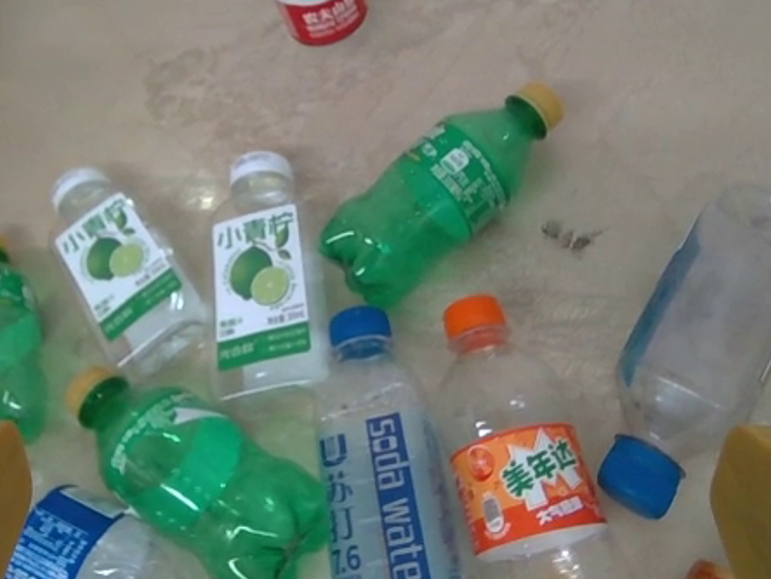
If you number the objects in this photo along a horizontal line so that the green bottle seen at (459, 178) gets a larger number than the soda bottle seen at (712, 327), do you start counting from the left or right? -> right
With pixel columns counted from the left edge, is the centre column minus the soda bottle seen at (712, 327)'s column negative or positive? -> negative
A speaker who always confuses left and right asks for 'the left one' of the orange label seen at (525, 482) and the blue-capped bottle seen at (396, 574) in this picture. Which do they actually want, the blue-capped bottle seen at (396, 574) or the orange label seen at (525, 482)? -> the orange label
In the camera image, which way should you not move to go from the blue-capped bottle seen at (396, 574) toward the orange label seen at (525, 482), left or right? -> left
